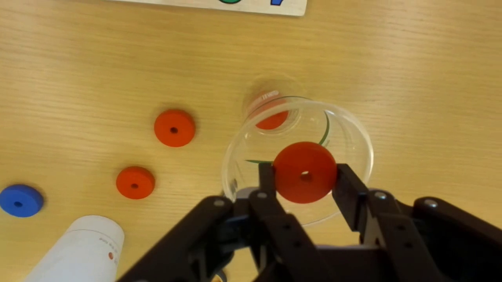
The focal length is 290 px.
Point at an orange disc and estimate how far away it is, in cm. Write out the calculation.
Pixel: (302, 166)
Opposite edges: (302, 142), (308, 203)
Size in pixels = √((308 − 302)² + (203 − 142)²) = 61 px
Physical size ≈ 3.6 cm
Distance from the camera = focal length × physical size / size in pixels = 290 × 3.6 / 61 = 17.1 cm
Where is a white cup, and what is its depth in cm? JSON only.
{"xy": [84, 251], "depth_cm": 27.6}
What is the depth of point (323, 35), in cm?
24.5
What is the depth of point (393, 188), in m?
0.34
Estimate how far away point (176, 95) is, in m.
0.26
